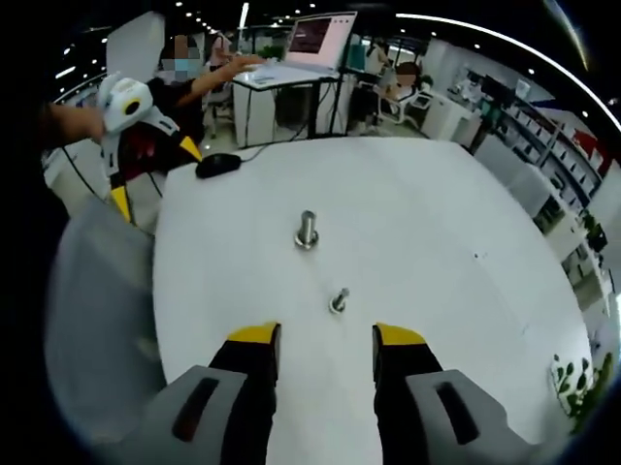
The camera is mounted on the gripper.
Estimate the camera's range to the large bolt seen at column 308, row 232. The camera is separated from the large bolt seen at column 308, row 232 by 28.6 centimeters.
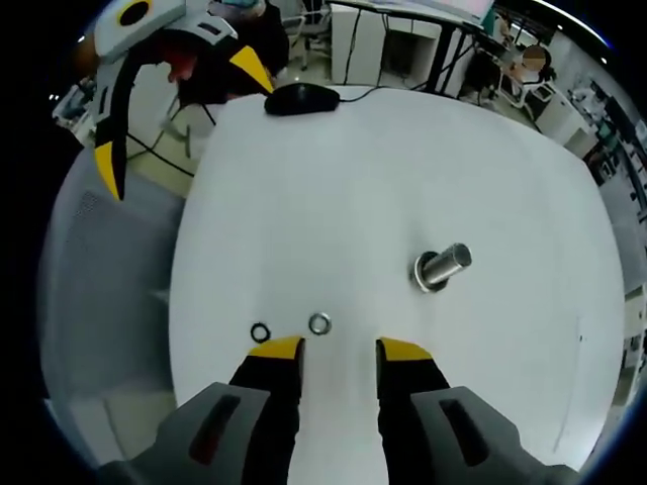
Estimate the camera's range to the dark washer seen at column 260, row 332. The camera is separated from the dark washer seen at column 260, row 332 by 16.7 centimeters.
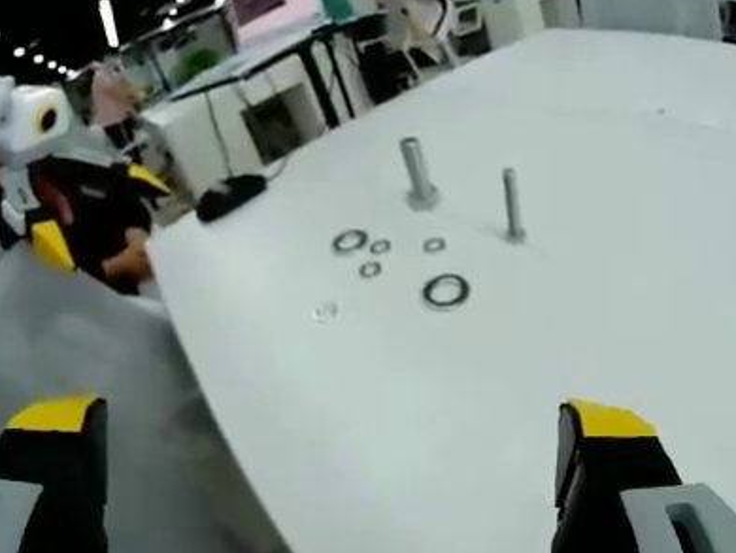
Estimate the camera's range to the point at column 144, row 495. The camera is separated from the point at column 144, row 495 by 18.7 centimeters.
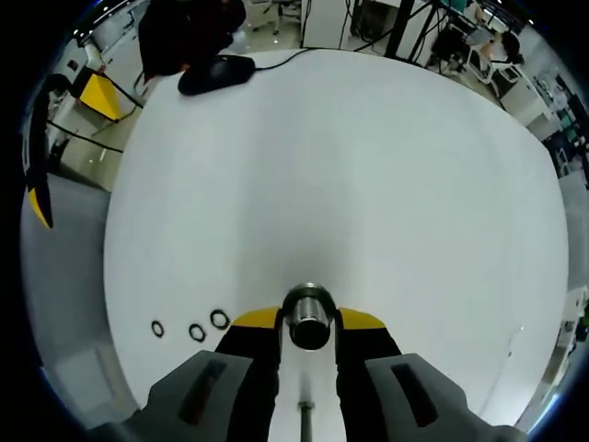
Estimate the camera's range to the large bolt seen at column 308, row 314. The camera is separated from the large bolt seen at column 308, row 314 by 8.7 centimeters.
